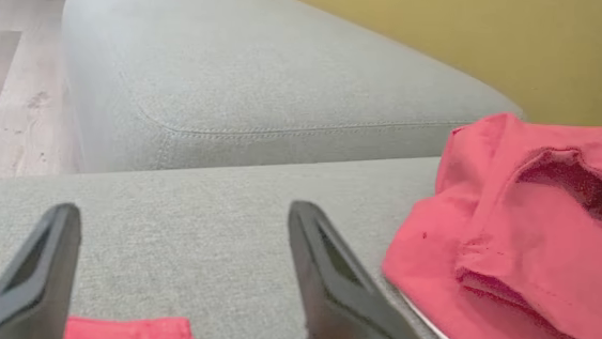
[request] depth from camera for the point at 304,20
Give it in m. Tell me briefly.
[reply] From the lens, the point at 304,20 is about 0.984 meters away.
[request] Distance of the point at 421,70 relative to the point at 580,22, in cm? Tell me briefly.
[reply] As the crow flies, the point at 580,22 to the point at 421,70 is 20.0 centimeters.
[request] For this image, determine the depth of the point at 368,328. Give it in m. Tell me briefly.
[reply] Seen from the camera, the point at 368,328 lies at a depth of 0.083 meters.
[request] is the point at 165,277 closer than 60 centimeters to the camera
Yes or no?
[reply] yes
